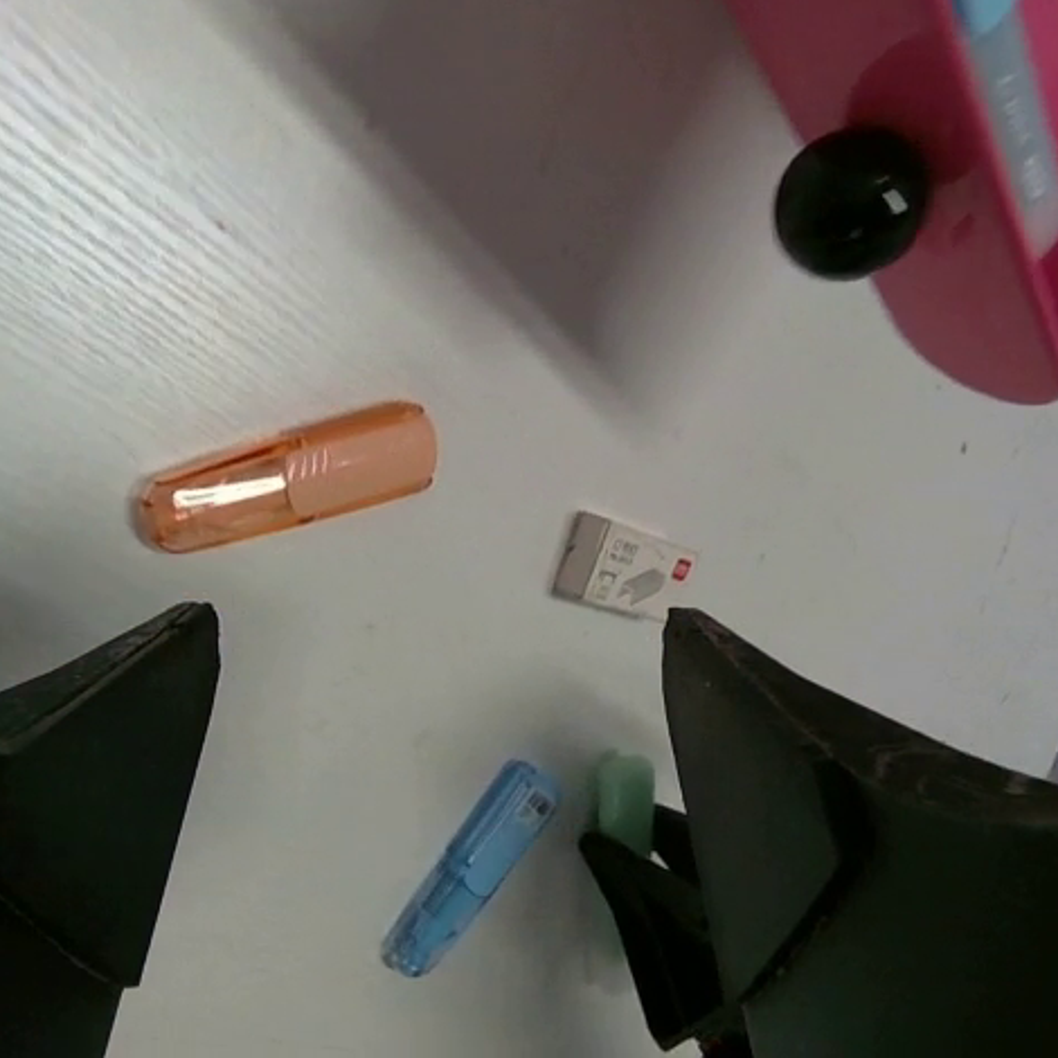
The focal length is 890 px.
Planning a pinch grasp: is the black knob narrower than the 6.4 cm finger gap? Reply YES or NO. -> YES
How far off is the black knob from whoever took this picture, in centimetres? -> The depth at the black knob is 17.6 cm.
